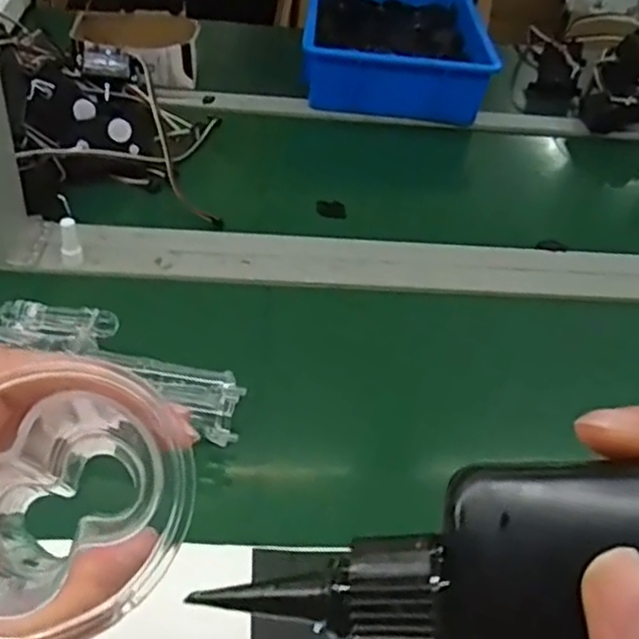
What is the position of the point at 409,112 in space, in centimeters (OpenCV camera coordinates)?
(12.8, -29.6, 102.2)

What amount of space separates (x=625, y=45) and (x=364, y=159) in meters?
0.44

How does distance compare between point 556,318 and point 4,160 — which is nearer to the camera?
point 4,160

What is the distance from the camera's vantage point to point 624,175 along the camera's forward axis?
3.941 ft

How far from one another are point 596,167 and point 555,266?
42.1 centimetres

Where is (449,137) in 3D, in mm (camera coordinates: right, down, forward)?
(194, -272, 1069)

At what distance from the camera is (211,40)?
1.51 metres

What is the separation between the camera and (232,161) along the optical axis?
1.02 metres

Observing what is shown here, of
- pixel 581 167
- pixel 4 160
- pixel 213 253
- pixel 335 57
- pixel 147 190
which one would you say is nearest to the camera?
pixel 4 160

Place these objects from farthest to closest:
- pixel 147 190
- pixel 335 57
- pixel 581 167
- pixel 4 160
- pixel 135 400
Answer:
1. pixel 581 167
2. pixel 335 57
3. pixel 147 190
4. pixel 4 160
5. pixel 135 400

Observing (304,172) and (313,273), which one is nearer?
(313,273)

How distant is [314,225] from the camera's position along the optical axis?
3.579 feet

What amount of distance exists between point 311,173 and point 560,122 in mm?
382

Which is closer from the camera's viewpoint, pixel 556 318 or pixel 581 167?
pixel 556 318

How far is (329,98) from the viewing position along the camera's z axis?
1024 millimetres

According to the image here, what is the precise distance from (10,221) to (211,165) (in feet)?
1.15

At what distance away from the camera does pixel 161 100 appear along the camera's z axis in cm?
93.0

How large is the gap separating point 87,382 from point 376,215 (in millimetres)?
948

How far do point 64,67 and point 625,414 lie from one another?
2.908ft

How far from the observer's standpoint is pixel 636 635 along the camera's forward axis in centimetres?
12.8

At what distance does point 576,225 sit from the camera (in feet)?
3.96

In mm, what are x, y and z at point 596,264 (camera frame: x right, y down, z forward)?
(316, -63, 820)

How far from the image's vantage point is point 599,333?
762 millimetres
